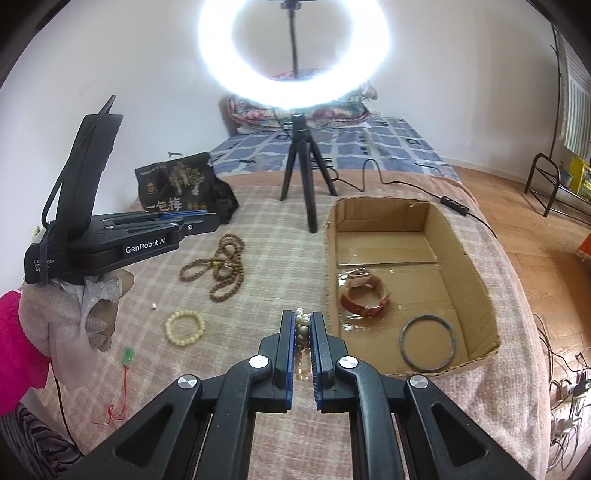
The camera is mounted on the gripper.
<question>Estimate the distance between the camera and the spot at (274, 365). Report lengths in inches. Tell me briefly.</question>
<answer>About 2.9 in from the camera.</answer>
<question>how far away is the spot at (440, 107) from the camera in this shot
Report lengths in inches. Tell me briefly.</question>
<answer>Roughly 46.2 in.</answer>
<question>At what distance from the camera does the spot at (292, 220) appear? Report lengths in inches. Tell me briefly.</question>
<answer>16.8 in or so.</answer>
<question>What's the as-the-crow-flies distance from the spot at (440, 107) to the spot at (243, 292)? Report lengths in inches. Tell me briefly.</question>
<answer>67.2 in</answer>
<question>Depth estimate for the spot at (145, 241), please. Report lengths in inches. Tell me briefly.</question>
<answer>Roughly 4.8 in from the viewpoint.</answer>
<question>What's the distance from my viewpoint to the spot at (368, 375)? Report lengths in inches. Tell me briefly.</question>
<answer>Depth: 2.5 in.</answer>
